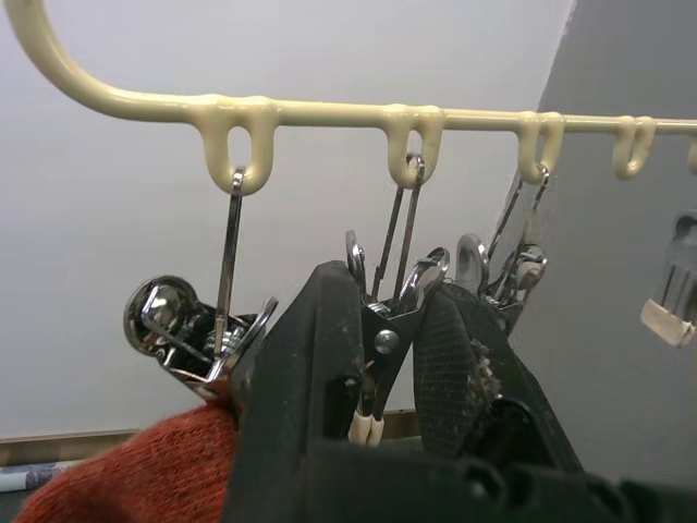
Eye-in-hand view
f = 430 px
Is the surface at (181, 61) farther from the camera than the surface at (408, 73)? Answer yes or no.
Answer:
no
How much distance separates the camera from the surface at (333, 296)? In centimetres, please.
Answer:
8.0 centimetres
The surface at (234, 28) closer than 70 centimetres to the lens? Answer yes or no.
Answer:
yes
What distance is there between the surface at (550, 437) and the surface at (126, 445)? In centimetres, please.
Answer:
9.3 centimetres
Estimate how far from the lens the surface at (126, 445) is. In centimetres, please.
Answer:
10.2 centimetres
